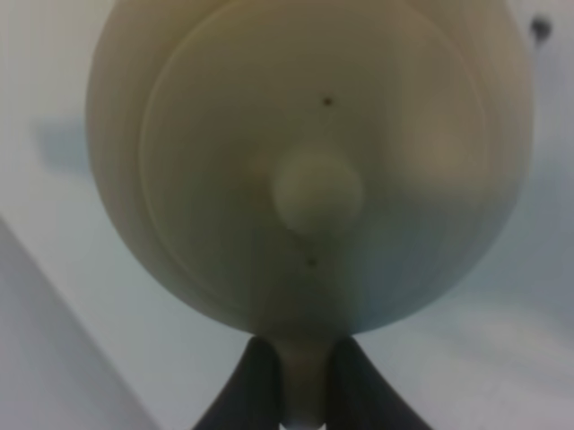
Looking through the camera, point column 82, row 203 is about 252 mm away.
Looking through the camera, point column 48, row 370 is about 317 mm away.
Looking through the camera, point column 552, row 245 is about 200 mm away.
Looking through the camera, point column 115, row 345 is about 313 mm away.
